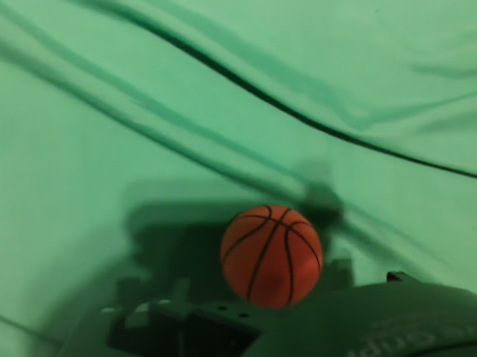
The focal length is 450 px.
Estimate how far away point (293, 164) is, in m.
0.30
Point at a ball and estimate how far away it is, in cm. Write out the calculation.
Position in the image: (271, 258)
Endpoints: (221, 256), (322, 256)
Size in pixels = 322 − 221 = 101 px
True size ≈ 5.7 cm
Distance from the camera = focal length × true size / size in pixels = 450 × 5.7 / 101 = 25.4 cm
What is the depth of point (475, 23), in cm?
31.4
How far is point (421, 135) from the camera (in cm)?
30.4
